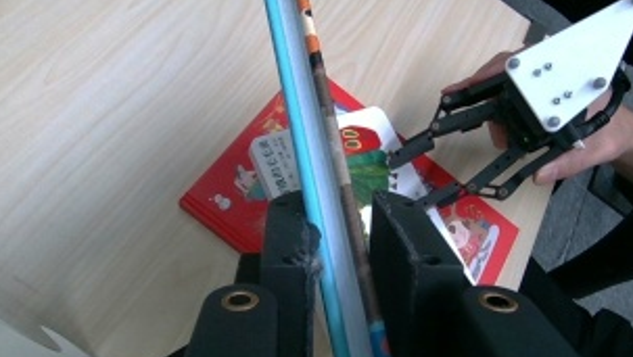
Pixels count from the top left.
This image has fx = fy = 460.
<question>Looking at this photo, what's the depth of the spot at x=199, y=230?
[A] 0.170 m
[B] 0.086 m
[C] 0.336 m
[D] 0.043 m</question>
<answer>C</answer>
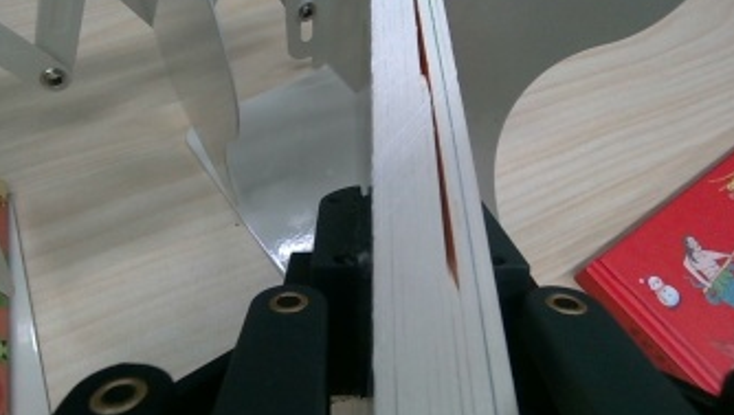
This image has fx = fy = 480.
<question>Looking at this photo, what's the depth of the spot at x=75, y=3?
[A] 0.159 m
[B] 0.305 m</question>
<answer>A</answer>
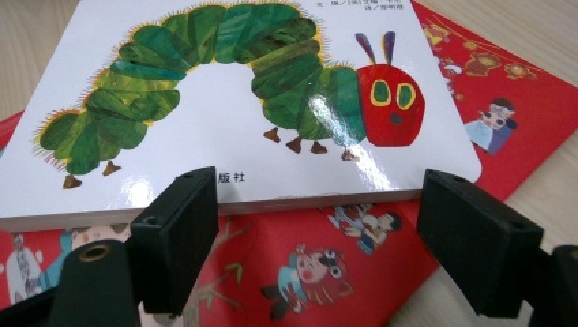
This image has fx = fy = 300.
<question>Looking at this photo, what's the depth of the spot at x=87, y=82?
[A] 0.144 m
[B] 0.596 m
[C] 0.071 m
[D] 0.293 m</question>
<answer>A</answer>
